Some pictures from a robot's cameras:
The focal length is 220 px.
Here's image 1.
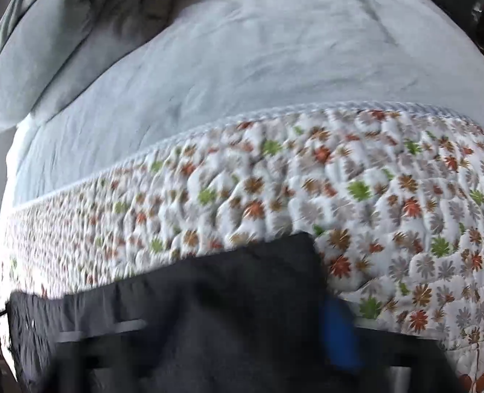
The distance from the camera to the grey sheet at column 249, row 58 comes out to 22.5 centimetres.
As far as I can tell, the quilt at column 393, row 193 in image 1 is 11.6 centimetres from the camera.
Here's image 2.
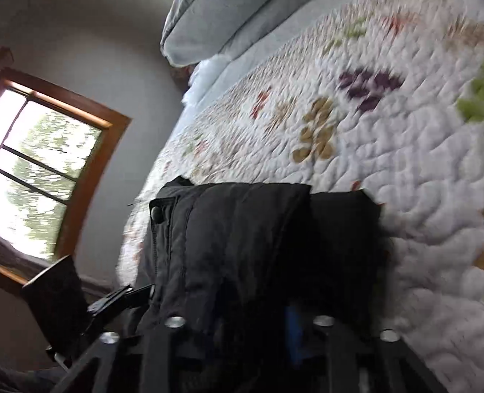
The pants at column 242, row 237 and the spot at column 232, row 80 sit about 75.6 centimetres from each other.
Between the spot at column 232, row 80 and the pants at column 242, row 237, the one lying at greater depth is the spot at column 232, row 80.
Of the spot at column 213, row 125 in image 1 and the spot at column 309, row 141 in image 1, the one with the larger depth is the spot at column 213, row 125 in image 1.
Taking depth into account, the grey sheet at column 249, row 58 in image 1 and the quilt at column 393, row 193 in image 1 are 21.0 centimetres apart.
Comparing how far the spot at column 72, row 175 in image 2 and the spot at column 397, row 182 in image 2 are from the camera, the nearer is the spot at column 397, row 182 in image 2.
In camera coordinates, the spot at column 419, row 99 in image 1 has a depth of 12.8 centimetres.
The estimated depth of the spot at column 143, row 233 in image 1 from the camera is 19.5 centimetres.
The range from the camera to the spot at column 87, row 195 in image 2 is 141.1 centimetres.
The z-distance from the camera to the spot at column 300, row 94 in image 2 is 30.1 centimetres.
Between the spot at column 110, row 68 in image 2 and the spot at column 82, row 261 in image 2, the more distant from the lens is the spot at column 110, row 68 in image 2.
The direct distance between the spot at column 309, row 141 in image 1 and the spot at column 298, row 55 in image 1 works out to 12.2 centimetres.
